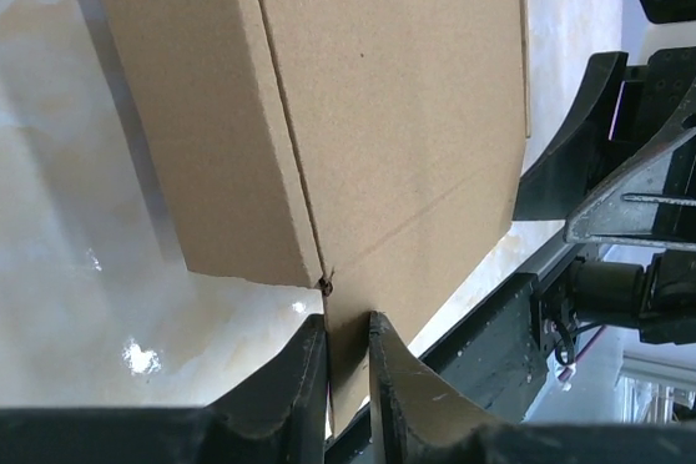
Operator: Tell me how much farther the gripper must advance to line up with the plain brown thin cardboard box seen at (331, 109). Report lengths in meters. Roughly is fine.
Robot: Roughly 0.02 meters ahead of the tips.
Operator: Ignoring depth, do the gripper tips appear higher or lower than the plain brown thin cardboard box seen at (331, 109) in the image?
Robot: In the image, the gripper tips appear lower than the plain brown thin cardboard box seen at (331, 109).
